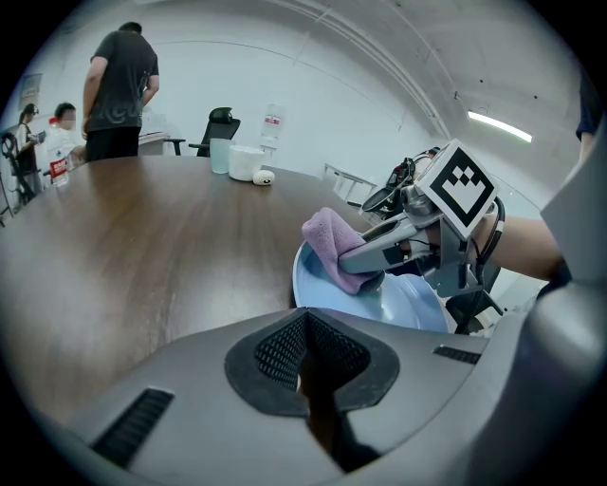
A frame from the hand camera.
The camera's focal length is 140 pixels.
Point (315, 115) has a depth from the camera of 2.02 m.
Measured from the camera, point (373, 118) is 2.31 m away.
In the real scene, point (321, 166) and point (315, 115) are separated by 0.94 m, point to point.
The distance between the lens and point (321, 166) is 2.59 m.
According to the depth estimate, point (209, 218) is 0.22 m from the camera.
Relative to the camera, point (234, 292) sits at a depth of 0.14 m.
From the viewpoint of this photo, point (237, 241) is 0.20 m away.
